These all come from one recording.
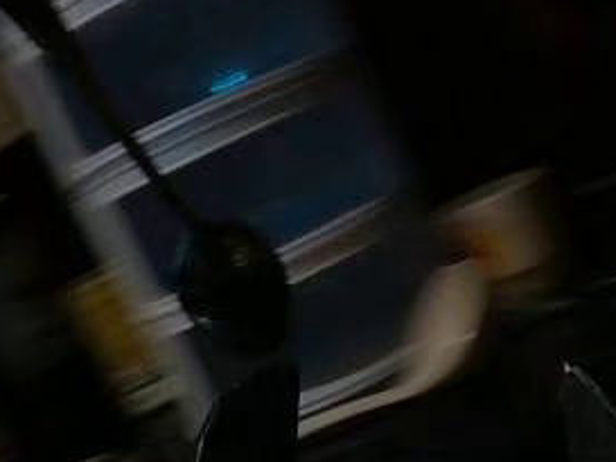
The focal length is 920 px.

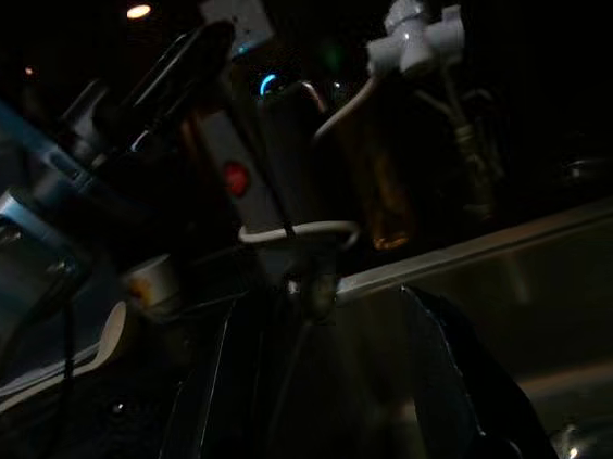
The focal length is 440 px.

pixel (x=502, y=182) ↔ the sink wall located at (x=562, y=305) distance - 16 cm
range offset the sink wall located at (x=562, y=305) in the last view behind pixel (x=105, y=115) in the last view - 28 cm
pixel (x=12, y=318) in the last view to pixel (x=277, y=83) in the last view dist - 47 cm
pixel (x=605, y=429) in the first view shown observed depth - 9 cm
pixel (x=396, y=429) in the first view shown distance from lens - 45 cm
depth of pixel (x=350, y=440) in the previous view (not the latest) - 47 cm
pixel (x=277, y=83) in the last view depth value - 61 cm
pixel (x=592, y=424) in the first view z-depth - 10 cm
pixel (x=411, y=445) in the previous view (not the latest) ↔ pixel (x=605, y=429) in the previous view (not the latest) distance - 35 cm
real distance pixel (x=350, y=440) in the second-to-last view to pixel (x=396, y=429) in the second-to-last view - 3 cm
